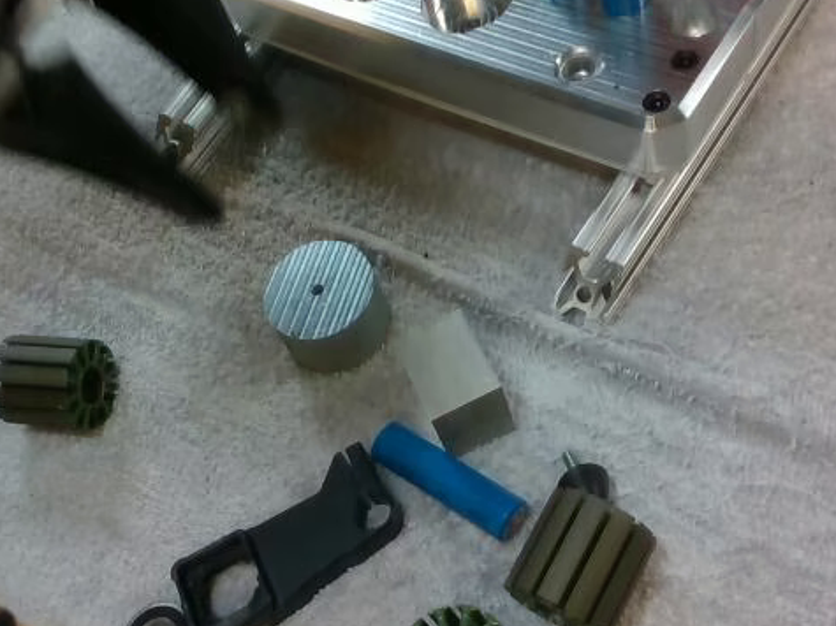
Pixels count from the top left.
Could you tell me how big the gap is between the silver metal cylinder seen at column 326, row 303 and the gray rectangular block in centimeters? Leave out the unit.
2.9

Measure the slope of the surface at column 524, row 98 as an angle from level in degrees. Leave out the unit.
84

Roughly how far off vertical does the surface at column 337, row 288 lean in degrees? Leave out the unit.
89

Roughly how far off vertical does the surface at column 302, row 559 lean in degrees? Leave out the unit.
87

